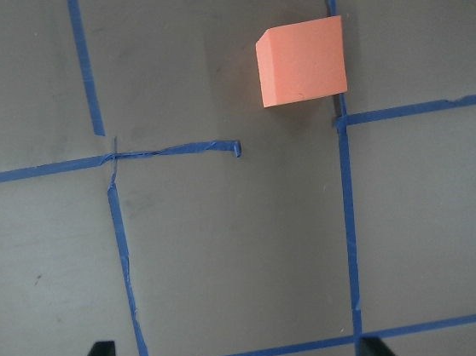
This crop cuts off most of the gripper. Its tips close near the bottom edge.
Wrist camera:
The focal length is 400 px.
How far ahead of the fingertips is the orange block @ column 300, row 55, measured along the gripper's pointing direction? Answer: 18.3 cm
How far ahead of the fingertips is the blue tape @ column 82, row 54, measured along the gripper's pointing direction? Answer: 23.4 cm
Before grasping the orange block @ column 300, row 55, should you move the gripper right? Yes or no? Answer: Yes
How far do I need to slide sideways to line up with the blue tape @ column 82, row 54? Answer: 13.1 cm to the left
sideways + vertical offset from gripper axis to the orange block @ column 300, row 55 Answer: 6.5 cm to the right, 16.3 cm up
